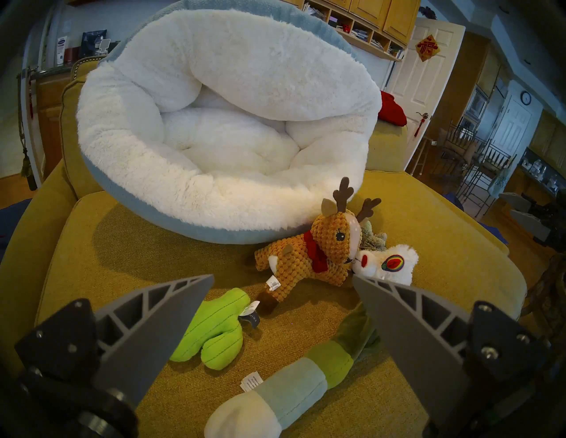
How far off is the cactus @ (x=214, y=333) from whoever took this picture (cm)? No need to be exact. Around 21 cm.
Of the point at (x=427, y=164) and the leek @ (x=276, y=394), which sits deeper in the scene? The farther one is the point at (x=427, y=164).
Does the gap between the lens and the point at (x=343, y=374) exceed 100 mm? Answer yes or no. Yes
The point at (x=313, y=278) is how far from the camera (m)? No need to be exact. I'd estimate 0.30 m.
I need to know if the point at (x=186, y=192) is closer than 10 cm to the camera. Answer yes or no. No
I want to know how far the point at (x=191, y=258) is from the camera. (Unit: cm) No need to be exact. That's 31 cm.
